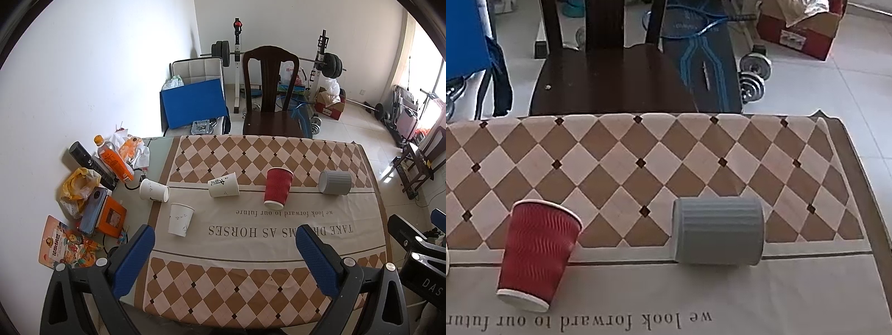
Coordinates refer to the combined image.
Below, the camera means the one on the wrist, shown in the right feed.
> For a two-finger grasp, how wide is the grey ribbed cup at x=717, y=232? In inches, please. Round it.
4 in
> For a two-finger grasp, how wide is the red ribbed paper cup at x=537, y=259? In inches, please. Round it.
3 in
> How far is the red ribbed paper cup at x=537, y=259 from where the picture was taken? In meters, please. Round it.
0.48 m
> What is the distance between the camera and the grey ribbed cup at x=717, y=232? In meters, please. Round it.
0.50 m
